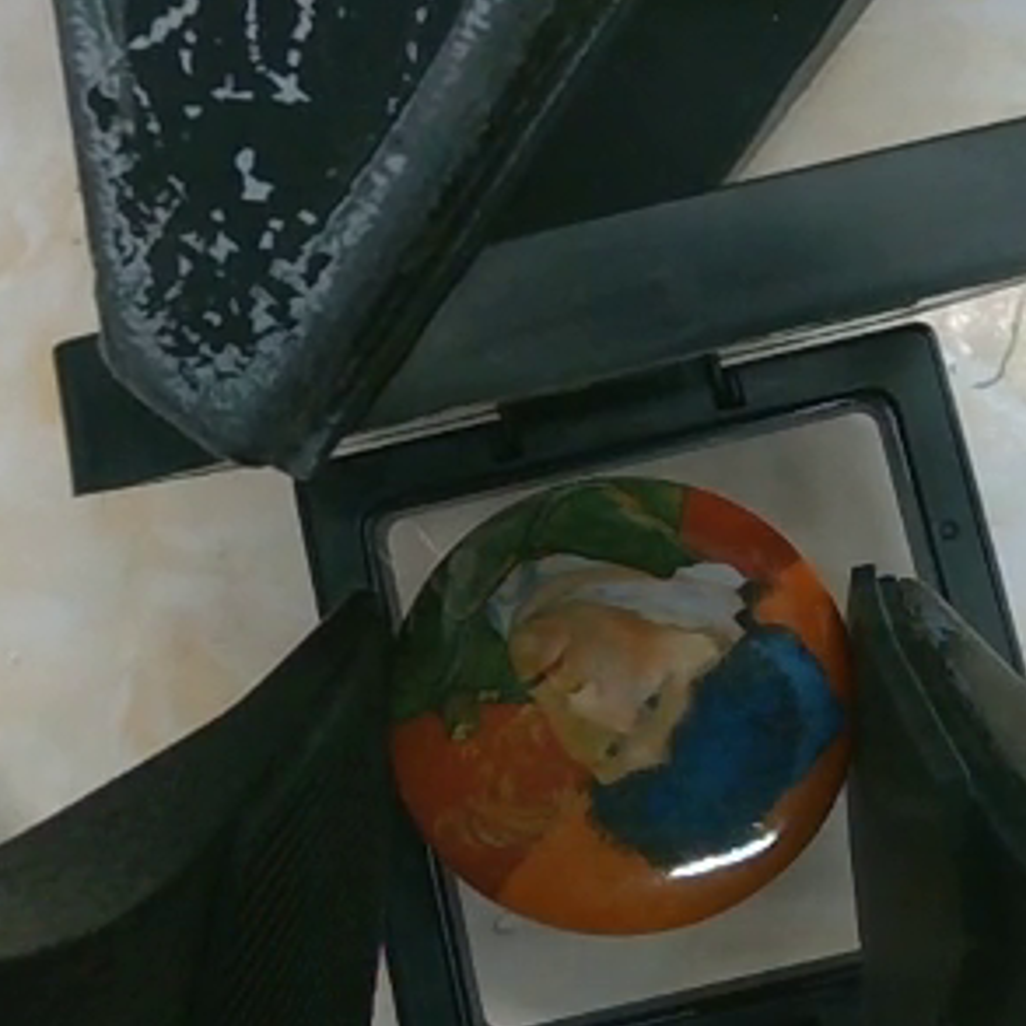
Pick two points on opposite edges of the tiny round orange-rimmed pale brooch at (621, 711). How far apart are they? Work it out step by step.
Actual size ≈ 4.1 cm
Edge pixels: (621, 481), (621, 933)
Apparent size = 933 - 481 = 452 px
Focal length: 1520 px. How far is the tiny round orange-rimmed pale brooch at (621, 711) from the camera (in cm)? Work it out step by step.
Depth = focal length * actual size / apparent size = 1520 * 4.1 / 452 = 13.8 cm
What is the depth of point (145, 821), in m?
0.088
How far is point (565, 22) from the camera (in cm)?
8.7
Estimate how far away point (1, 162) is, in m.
0.206
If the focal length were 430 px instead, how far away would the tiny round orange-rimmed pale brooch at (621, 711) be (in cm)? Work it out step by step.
Depth = focal length * actual size / apparent size = 430 * 4.1 / 452 = 3.9 cm
